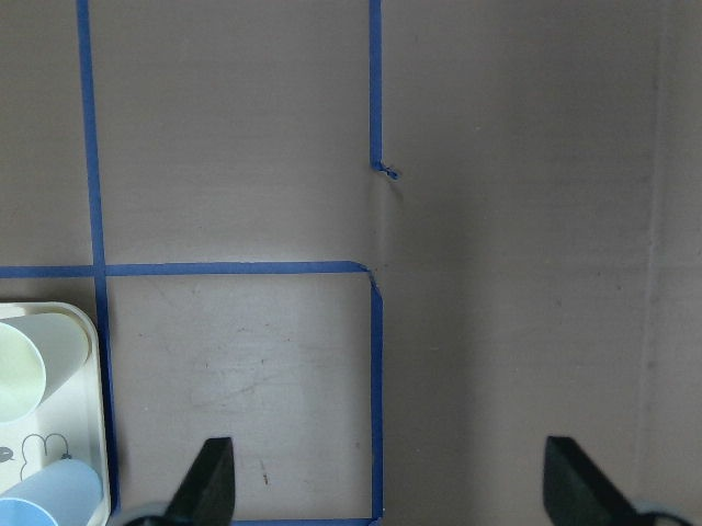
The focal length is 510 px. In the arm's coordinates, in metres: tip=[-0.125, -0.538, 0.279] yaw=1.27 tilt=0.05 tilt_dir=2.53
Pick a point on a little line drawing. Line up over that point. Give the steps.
Little line drawing: pixel (37, 448)
Spot straight below the gripper: (366, 308)
Offset right in the image ~ -0.302 m
Offset up in the image ~ -0.125 m
Image right, in the arm's axes = (cos(yaw), sin(yaw)) = (cos(1.27), sin(1.27)) = (0.296, 0.955)
Image up, in the arm's axes = (-sin(yaw), cos(yaw)) = (-0.955, 0.296)
Move = offset right * image right + offset up * image up = -0.302 * (0.296, 0.955) + (-0.125) * (-0.955, 0.296) = (0.030, -0.325) m
New position = tip + move = (-0.125, -0.538) + (0.030, -0.325) = (-0.095, -0.863) m
Length of the move = sqrt(0.030**2 + (-0.325)**2) = 0.326 m
Lined up already (within 0.02 m)? 0.326 >= 0.02, so no
